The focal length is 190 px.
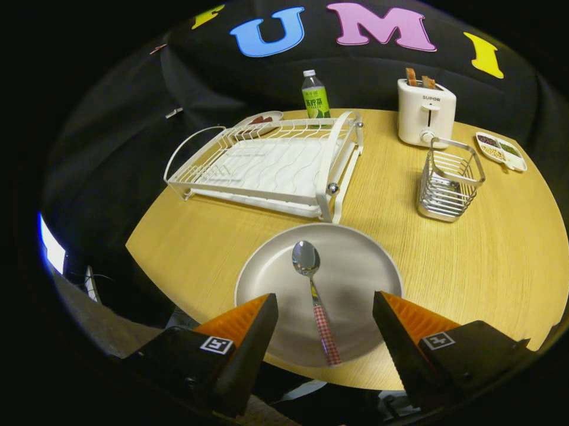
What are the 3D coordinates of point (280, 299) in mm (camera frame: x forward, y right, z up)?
(225, -10, -125)

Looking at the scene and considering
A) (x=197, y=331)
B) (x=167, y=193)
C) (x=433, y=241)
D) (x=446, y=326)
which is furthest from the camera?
(x=167, y=193)

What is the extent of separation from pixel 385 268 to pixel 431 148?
0.636 ft

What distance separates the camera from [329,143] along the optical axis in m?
0.214

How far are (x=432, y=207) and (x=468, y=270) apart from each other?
114 mm

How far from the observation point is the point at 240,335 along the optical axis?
84 millimetres

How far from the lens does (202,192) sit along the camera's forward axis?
43.0cm

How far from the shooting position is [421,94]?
0.233 m

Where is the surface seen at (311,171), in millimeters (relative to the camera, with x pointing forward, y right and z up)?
(355, 48, 89)

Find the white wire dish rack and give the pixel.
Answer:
(268, 162)

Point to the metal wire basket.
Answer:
[451,186]

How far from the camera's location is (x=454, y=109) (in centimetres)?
22.0

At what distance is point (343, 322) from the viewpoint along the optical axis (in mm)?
179

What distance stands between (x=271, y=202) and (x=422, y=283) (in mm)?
252

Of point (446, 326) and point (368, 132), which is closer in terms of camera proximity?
point (446, 326)

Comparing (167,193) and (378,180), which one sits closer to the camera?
(378,180)

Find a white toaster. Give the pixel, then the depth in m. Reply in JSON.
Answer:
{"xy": [425, 113], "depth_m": 0.258}

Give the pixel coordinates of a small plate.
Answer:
(262, 120)

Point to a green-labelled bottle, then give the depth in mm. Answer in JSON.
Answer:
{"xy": [315, 98], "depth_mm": 408}

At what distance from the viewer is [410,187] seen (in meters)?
0.276

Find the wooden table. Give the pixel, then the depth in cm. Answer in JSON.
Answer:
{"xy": [476, 266], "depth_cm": 14.8}

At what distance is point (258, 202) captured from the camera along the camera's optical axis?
1.045ft

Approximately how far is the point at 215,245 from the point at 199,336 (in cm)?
27.0
